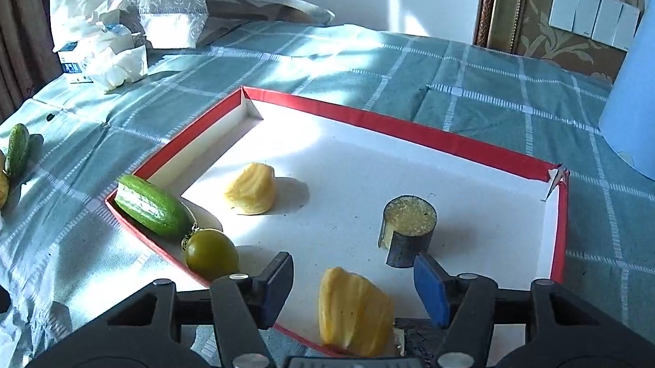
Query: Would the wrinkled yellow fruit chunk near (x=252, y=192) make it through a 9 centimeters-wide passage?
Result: Yes.
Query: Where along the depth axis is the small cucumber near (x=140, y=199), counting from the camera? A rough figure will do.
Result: About 23 centimeters.
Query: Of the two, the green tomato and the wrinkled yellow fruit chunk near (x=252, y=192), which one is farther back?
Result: The wrinkled yellow fruit chunk.
